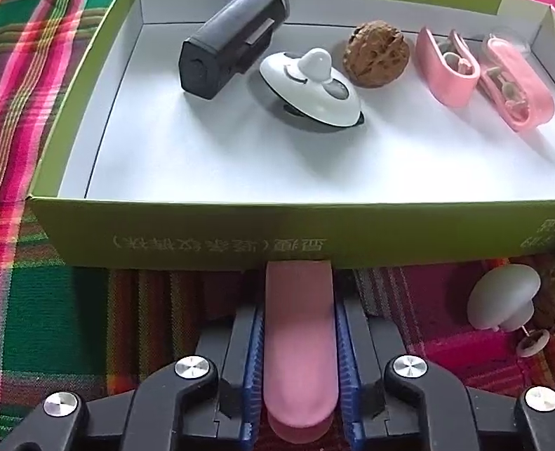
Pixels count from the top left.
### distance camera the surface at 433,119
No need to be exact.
18 centimeters

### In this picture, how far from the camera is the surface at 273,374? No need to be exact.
10 centimeters

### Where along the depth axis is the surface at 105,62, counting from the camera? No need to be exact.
16 centimeters

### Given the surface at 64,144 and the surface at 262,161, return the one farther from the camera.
The surface at 262,161

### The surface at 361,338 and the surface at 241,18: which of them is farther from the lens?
The surface at 241,18

